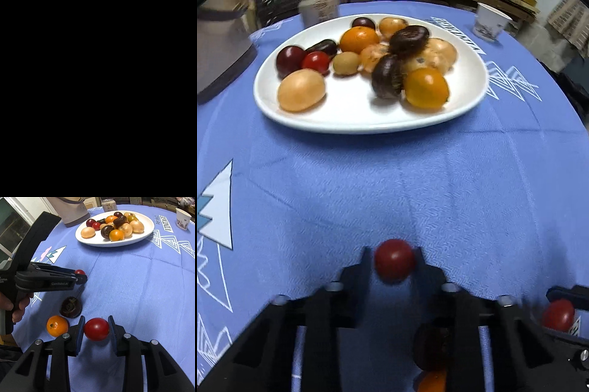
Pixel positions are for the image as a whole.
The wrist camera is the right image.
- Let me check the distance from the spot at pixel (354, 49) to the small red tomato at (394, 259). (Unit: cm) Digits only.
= 20.4
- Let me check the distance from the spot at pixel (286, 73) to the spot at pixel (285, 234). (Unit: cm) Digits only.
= 16.7
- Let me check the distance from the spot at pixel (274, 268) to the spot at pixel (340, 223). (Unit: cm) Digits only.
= 6.6
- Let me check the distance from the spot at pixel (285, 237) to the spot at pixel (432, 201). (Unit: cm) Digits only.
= 11.6
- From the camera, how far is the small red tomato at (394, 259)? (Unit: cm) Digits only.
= 10.7
